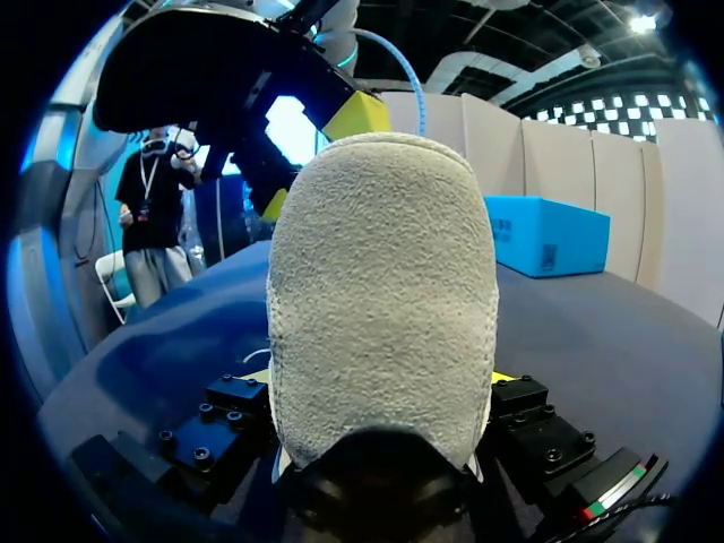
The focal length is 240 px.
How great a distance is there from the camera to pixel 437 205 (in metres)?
0.061

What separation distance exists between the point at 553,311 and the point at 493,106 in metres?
2.162

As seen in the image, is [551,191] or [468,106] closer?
[468,106]

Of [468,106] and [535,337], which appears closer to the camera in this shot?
[535,337]

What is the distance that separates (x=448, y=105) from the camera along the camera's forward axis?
1.497 meters

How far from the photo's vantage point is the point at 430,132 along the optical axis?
1.597 metres

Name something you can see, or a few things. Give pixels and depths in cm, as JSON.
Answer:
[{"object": "shoe", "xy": [381, 259], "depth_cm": 5.9}]

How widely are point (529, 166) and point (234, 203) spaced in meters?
2.708

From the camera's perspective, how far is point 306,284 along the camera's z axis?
0.062 metres

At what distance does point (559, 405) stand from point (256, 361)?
22.2 cm

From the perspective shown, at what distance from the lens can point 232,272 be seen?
0.415 m

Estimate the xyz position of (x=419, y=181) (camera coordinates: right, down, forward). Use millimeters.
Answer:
(11, -26, 61)

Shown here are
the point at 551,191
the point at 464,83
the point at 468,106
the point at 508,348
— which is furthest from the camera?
the point at 464,83

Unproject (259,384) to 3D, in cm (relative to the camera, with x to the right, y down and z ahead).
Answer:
(-4.7, 4.2, 7.9)

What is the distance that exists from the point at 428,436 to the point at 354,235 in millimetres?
56

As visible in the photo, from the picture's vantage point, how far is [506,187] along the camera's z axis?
5.833 ft

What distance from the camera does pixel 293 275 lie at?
6.3cm

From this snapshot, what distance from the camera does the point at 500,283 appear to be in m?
0.338
